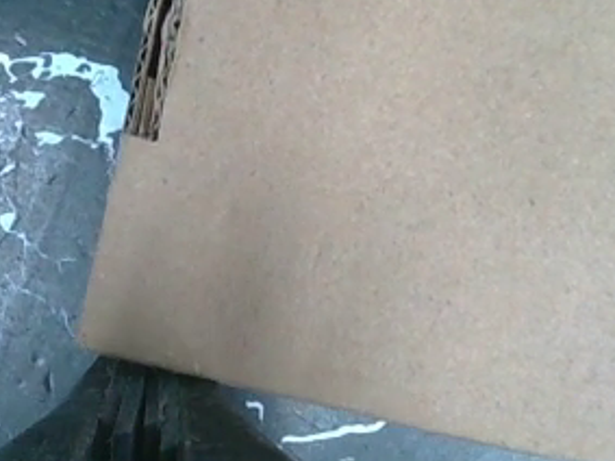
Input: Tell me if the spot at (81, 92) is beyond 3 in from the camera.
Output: Yep
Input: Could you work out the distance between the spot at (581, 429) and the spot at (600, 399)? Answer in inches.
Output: 0.2
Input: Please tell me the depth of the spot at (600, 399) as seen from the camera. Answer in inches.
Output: 4.9
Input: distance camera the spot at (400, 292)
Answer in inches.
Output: 4.7
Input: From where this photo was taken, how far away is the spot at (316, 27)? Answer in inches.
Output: 4.6
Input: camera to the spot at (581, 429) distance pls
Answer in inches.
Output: 4.9
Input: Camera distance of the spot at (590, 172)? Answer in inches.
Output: 4.8
